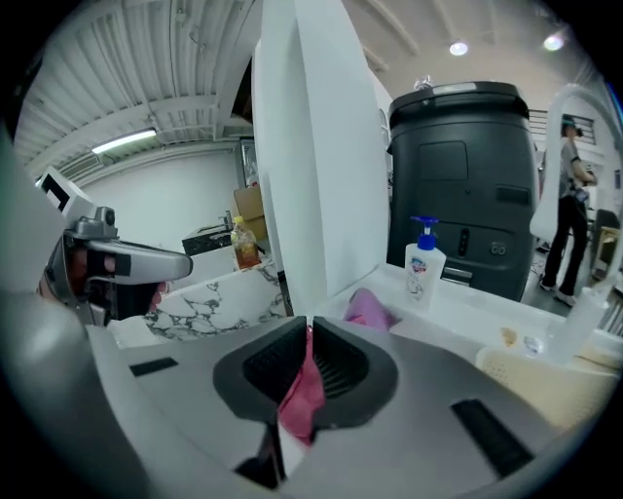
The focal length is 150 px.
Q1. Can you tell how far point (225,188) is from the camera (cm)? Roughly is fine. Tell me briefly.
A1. From the lens, point (225,188) is about 289 cm away.

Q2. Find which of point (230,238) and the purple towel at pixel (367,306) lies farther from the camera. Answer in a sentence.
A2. Checking point (230,238) against the purple towel at pixel (367,306), the farther from the camera turns out to be point (230,238).

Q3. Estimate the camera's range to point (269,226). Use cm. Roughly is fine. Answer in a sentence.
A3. From where the picture was taken, point (269,226) is about 118 cm away.

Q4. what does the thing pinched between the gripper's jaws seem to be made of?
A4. it looks like soft fabric.

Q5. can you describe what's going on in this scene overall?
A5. a gripper is working over a white counter or sink area, with a tall white panel splitting the view. there's a pump bottle and a big dark case on the right, and a marbled surface with a bottle of amber liquid on the left. a person is standing in the background of what looks like a workshop.

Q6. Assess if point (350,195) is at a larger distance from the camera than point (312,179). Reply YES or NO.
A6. YES

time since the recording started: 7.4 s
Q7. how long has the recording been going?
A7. 7.4 seconds

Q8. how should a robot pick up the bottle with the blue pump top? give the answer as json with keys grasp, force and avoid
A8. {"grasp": "around the body, keeping it upright", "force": "gentle but firm", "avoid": "pressing down on the pump"}

